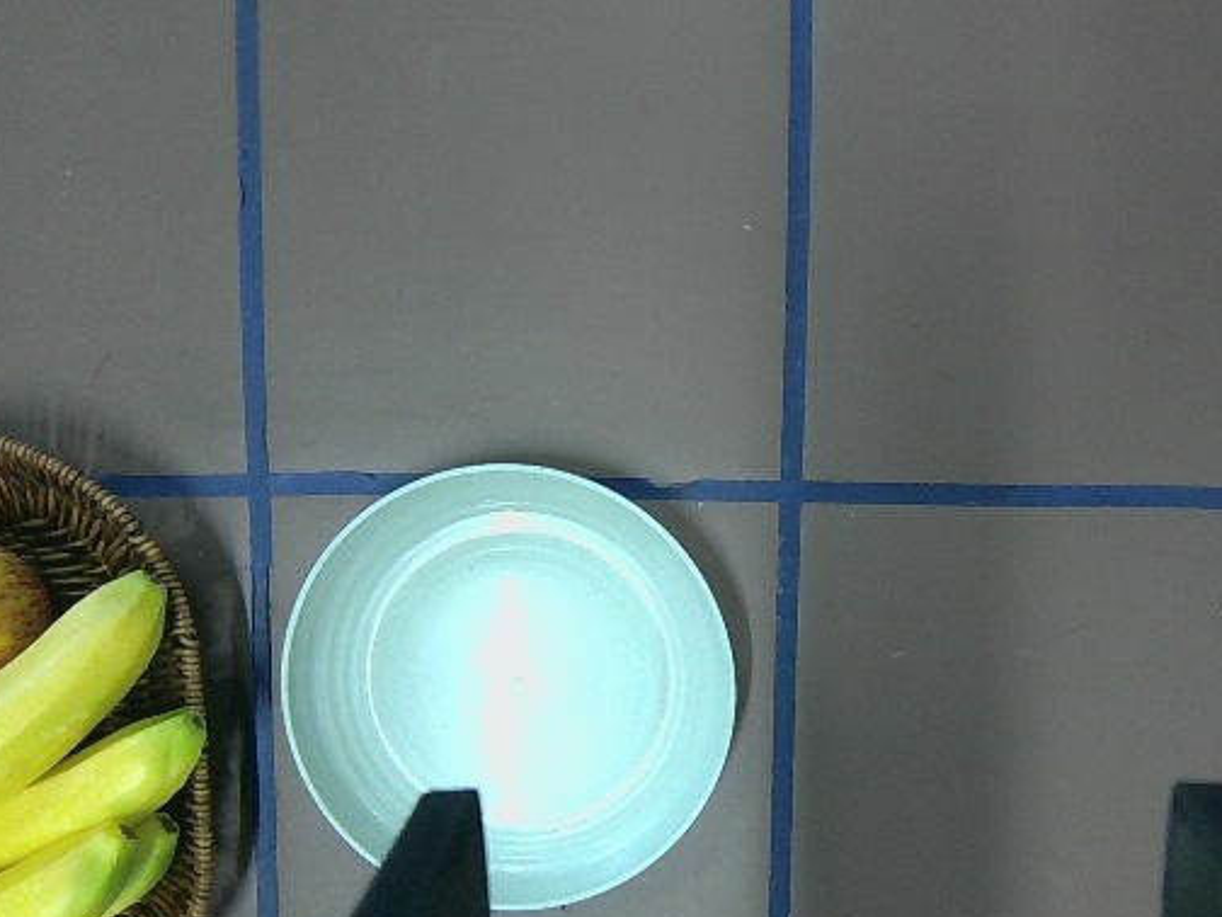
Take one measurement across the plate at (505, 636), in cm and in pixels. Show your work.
Real size ≈ 19.8 cm
Edges: (295, 602), (723, 761)
Size in the image = √((723 - 295)² + (761 - 602)²) = 457 px
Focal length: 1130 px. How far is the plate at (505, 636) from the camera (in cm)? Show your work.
Depth = focal length × real size / size in the image = 1130 × 19.8 / 457 = 49.0 cm
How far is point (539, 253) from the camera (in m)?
0.500
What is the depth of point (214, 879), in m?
0.531
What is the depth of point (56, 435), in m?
0.508
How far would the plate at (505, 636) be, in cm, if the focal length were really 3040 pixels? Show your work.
Depth = focal length × real size / size in the image = 3040 × 19.8 / 457 = 131.7 cm
